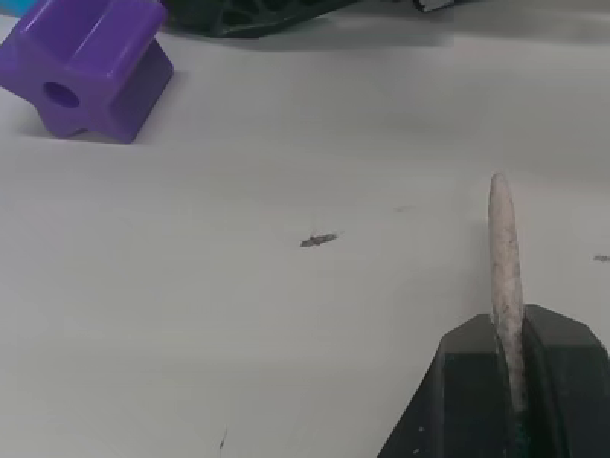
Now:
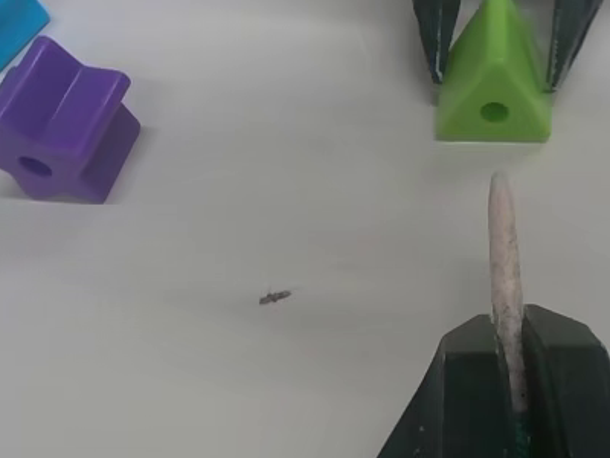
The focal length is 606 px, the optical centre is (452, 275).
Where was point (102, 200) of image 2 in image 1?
[130, 140]
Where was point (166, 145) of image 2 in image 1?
[201, 89]
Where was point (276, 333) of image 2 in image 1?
[319, 277]
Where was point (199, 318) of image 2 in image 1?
[232, 259]
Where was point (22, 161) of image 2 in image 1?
[47, 88]
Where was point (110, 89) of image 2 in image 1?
[146, 16]
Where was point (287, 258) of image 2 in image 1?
[331, 201]
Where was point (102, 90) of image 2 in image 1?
[137, 18]
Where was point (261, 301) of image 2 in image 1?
[302, 244]
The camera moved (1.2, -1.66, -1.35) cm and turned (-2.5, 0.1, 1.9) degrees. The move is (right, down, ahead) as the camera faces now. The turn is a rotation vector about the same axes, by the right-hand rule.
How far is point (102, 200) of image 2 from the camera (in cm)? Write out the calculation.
Match in image 1: (130, 140)
Lens distortion: small
Without the rotation = (130, 140) rotated by (2.5, -0.1, -1.9) degrees = (120, 123)
Shift in y = 123 − 200 = -77 px
Pixels from centre = 123 − 275 = -152 px
Depth = (focal length × move down − pixels from centre × move ahead) ÷ shift = (606 × (-1.66) − (-152) × (-1.35)) ÷ (-77) = (-1005.96 − 205.2) ÷ (-77) = -1211.16 ÷ (-77) = 15.7 cm
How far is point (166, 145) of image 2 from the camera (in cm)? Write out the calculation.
Match in image 1: (201, 89)
Lens distortion: small
Without the rotation = (201, 89) rotated by (2.5, -0.1, -1.9) degrees = (190, 68)
Shift in y = 68 − 145 = -77 px
Pixels from centre = 68 − 275 = -207 px
Depth = (focal length × move down − pixels from centre × move ahead) ÷ shift = (606 × (-1.66) − (-207) × (-1.35)) ÷ (-77) = (-1005.96 − 279.45) ÷ (-77) = -1285.41 ÷ (-77) = 16.7 cm
